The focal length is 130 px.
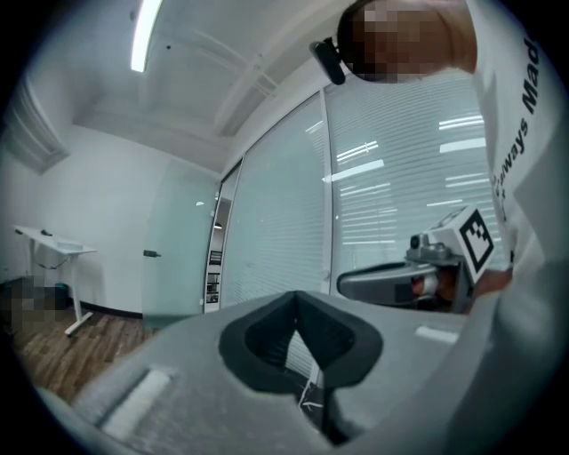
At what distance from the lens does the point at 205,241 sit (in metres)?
1.909

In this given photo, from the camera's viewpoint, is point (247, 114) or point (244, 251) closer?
point (244, 251)

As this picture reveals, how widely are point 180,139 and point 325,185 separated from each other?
2843 millimetres

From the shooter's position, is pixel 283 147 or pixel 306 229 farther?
pixel 283 147

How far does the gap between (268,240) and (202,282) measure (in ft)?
5.785

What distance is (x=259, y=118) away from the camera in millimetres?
1527

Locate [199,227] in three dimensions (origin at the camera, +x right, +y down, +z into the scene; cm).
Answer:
(-138.8, 0.2, 185.5)

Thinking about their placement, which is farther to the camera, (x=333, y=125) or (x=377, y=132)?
(x=333, y=125)

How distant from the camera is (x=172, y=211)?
1564mm

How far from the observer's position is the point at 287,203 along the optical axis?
721 mm

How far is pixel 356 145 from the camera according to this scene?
1.643ft

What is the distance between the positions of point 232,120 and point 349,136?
2.603 meters

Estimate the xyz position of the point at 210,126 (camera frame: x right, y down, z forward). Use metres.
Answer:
(-1.658, -2.108, 2.191)

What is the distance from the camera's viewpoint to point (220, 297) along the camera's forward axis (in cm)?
113.3

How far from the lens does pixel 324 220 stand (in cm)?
52.1

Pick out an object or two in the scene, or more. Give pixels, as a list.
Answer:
- white desk [53, 244]

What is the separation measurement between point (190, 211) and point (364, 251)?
2.236m

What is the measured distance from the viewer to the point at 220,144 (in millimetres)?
2388
